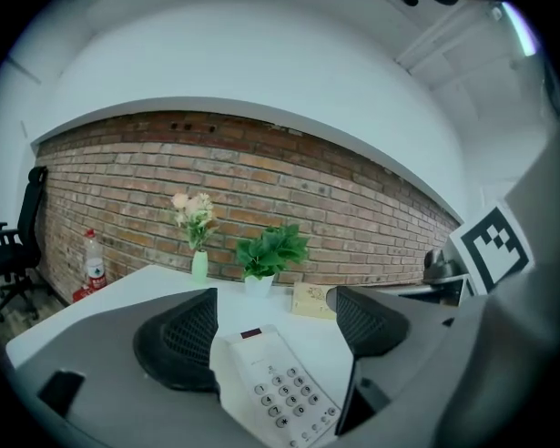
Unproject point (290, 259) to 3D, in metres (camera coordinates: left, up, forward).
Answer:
(-0.036, -0.119, 0.445)

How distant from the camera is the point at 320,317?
37.8cm

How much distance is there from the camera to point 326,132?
0.50m

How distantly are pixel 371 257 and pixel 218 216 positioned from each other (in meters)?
0.81

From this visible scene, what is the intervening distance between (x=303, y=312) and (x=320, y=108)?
743 millimetres

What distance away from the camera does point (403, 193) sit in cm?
73.9

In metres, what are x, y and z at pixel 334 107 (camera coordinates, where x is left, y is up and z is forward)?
(-0.232, 0.489, 0.452)

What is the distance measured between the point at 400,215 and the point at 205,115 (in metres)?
1.24

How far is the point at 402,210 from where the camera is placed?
742 millimetres

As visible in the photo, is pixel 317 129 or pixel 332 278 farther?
pixel 332 278

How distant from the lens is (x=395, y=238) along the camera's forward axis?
0.73m

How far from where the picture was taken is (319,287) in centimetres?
50.9

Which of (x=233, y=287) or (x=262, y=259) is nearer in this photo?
(x=262, y=259)

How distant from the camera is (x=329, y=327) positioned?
338 mm

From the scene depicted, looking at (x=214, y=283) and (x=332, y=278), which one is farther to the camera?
(x=332, y=278)

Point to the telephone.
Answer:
[272,386]

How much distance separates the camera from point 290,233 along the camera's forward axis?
1.591ft

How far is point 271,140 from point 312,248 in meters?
0.52
